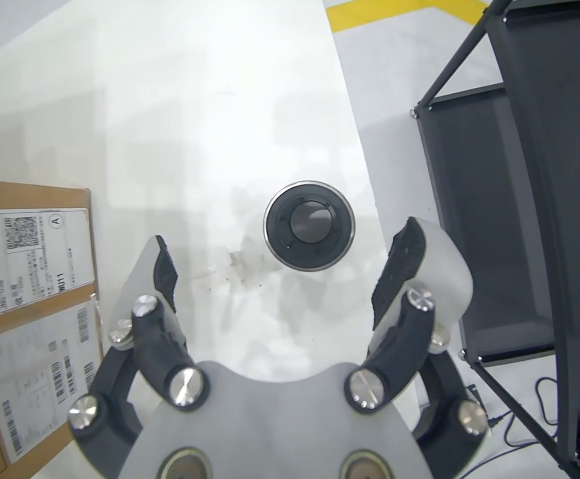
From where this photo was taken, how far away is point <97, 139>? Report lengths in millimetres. 218 millimetres
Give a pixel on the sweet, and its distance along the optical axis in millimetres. I can't spot any sweet.
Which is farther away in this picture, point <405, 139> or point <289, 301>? Point <405, 139>
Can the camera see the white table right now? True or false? True
